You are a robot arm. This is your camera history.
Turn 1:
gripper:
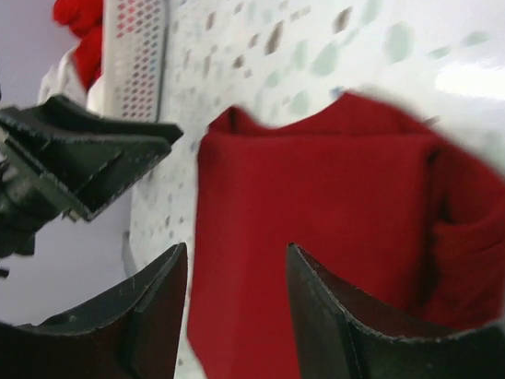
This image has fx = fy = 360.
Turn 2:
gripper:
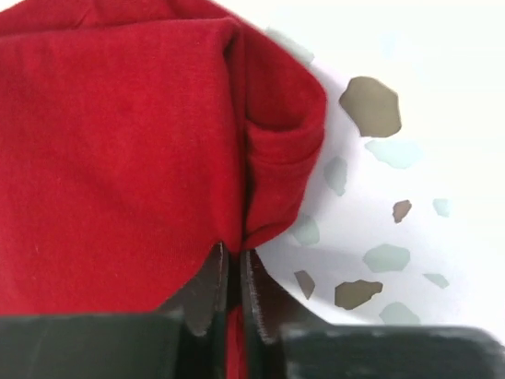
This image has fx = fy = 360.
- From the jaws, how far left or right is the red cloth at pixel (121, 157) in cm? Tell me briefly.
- 4.4cm to the left to line up with the red cloth at pixel (121, 157).
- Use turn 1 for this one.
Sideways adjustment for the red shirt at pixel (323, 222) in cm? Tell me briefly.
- 4.8cm to the right, roughly.
